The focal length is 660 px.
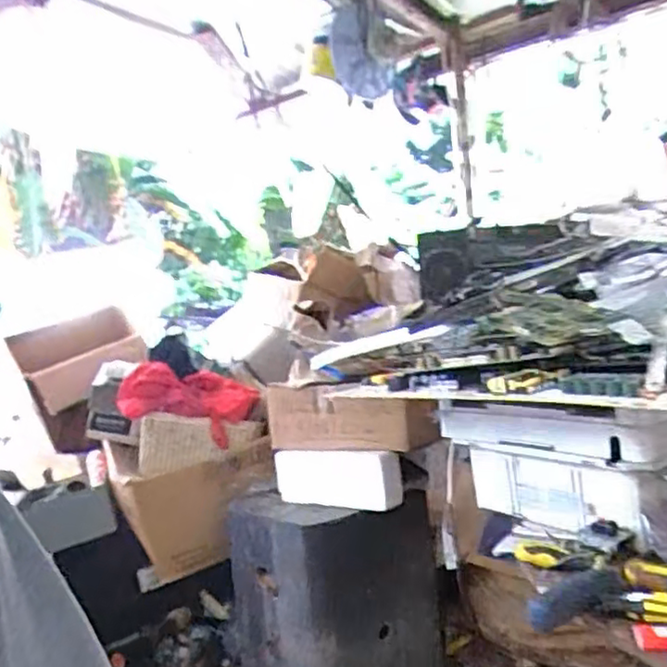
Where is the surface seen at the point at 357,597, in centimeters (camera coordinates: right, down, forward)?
(4.2, 46.5, 115.8)

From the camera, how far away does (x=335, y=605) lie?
115.4 centimetres

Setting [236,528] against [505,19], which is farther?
[505,19]

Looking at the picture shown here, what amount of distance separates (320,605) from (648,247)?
784mm

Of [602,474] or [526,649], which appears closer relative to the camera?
[602,474]

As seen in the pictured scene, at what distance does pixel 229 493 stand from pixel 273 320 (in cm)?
79.0

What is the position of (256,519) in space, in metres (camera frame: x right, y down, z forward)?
(-0.143, 0.344, 1.222)

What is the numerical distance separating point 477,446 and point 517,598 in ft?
1.847

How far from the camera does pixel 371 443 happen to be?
3.878ft

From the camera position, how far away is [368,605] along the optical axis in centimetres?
116.1

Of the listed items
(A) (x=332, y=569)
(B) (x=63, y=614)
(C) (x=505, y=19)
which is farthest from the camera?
(C) (x=505, y=19)

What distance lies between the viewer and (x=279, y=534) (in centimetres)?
117.2

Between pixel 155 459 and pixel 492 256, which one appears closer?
pixel 155 459

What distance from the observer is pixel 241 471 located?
135.7 cm

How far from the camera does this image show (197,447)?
54.26 inches

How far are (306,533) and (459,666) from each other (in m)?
0.488

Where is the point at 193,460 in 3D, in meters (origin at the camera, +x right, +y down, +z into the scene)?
(-0.293, 0.266, 1.376)

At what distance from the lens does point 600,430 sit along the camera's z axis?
665 mm

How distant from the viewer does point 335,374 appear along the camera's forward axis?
3.907 ft

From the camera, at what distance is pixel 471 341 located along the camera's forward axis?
0.830 metres

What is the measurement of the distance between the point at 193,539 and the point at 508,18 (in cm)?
201.2

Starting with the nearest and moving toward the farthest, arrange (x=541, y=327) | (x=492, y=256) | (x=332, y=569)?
(x=541, y=327) < (x=332, y=569) < (x=492, y=256)

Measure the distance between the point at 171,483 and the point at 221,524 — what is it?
13.7cm
